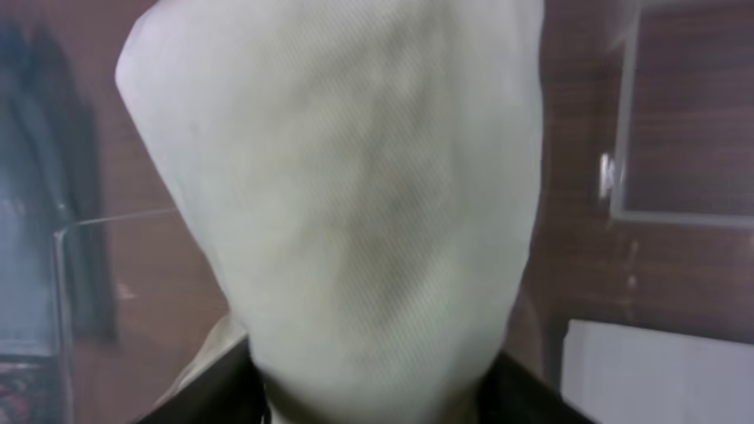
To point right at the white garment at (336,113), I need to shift 0.006 m left and 0.059 m up.
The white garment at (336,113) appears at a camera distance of 0.066 m.
